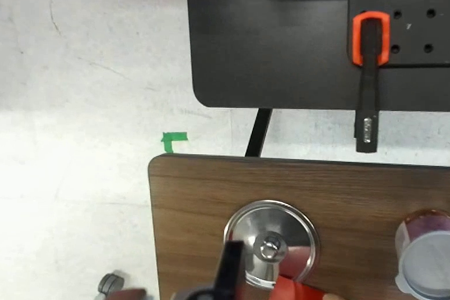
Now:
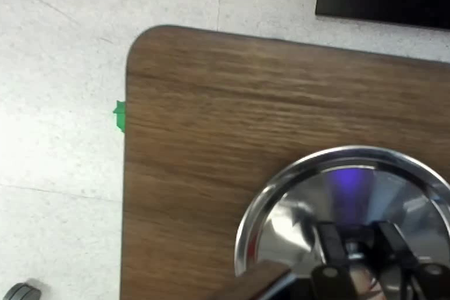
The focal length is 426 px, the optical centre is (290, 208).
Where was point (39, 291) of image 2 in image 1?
[122, 278]
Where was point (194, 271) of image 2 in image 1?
[186, 249]
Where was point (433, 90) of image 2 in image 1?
[262, 172]
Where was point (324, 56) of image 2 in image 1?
[221, 163]
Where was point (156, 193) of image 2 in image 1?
[168, 219]
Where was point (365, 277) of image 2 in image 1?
on the gripper
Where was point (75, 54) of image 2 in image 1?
[130, 102]
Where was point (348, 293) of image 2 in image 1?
on the gripper
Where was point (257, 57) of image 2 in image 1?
[197, 165]
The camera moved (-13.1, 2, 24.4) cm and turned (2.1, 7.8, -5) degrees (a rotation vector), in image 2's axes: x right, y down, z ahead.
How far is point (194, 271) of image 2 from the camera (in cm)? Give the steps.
Same point in image 1: (186, 249)
Lens distortion: small
Without the rotation = (186, 249) rotated by (-2.1, -7.8, 5) degrees = (117, 255)
Shift in x = 117 − 194 = -77 px
Pixels from centre = 117 − 290 = -173 px
Depth = (focal length × move right − pixels from centre × move ahead) ÷ shift = (426 × (-13.1) − (-173) × 24.4) ÷ (-77) = (-5580.6 − (-4221.2)) ÷ (-77) = -1359.4 ÷ (-77) = 17.7 cm
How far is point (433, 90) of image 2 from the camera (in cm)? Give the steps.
Same point in image 1: (262, 172)
Lens distortion: small
Without the rotation = (262, 172) rotated by (-2.1, -7.8, 5) degrees = (206, 182)
Shift in x = 206 − 433 = -227 px
Pixels from centre = 206 − 290 = -84 px
Depth = (focal length × move right − pixels from centre × move ahead) ÷ shift = (426 × (-13.1) − (-84) × 24.4) ÷ (-227) = (-5580.6 − (-2049.6)) ÷ (-227) = -3531 ÷ (-227) = 15.6 cm
